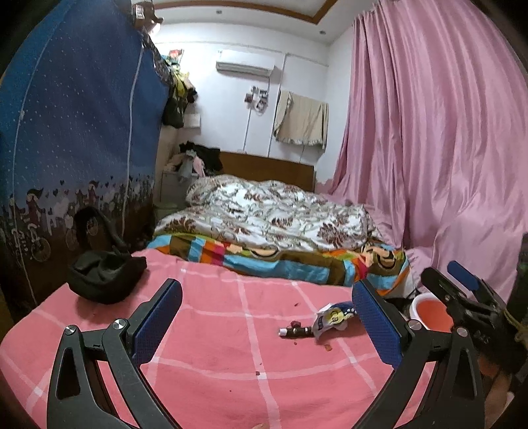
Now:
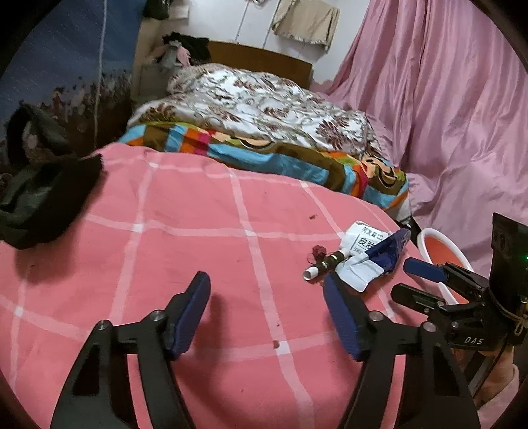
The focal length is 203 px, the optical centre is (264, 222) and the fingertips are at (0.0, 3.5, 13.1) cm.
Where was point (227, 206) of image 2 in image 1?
[234, 299]
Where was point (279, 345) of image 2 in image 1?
[260, 374]
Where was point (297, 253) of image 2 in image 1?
[280, 326]
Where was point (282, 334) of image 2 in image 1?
[263, 368]
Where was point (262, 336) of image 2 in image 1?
[248, 368]
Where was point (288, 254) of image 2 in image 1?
[273, 326]
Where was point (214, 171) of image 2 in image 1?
[226, 277]
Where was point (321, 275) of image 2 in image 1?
[295, 338]
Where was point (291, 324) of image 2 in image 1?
[270, 364]
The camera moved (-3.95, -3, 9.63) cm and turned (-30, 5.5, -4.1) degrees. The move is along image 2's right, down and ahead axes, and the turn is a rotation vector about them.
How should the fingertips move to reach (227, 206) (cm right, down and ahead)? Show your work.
In image 1: (234, 299)
Lens distortion: too large to triangulate
Depth by eye ≈ 20.3 cm
Right of the camera = (x − centre x) × depth / focal length = (227 − 264) × 20.3 / 203 = -3.7 cm
Down from the camera = (y − centre y) × depth / focal length = (206 − 222) × 20.3 / 203 = -1.6 cm
Offset = (right, down, depth) − fingertips = (-3.7, -1.6, 20.3) − (0.0, 3.5, 13.1) = (-3.7, -5.1, 7.2) cm
Between the fingers? no
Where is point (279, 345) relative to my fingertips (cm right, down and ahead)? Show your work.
In image 1: (260, 374)
Lens distortion: too large to triangulate
Depth by eye ≈ 11.3 cm
Right of the camera ≈ 1.0 cm
Down from the camera ≈ 7.8 cm
Offset = (right, down, depth) − fingertips = (1.0, 7.8, 11.3) − (0.0, 3.5, 13.1) = (1.0, 4.3, -1.8) cm
Between the fingers? no
